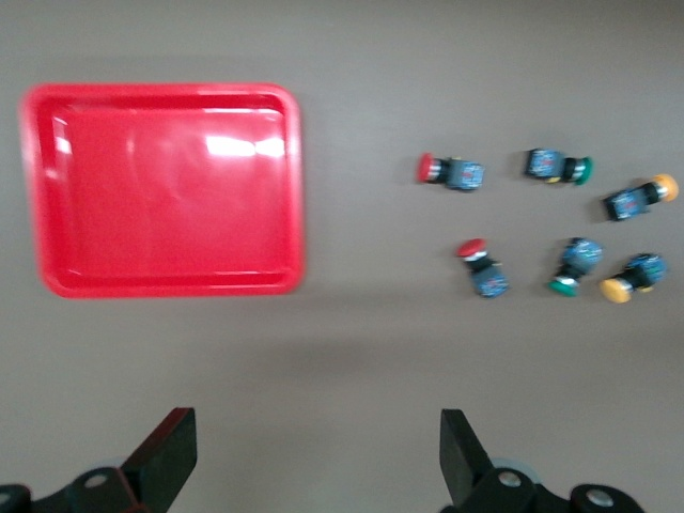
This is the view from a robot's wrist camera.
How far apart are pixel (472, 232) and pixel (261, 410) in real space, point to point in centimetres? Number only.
38.9
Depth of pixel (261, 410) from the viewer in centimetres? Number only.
58.9
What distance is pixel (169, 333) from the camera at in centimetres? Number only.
56.8
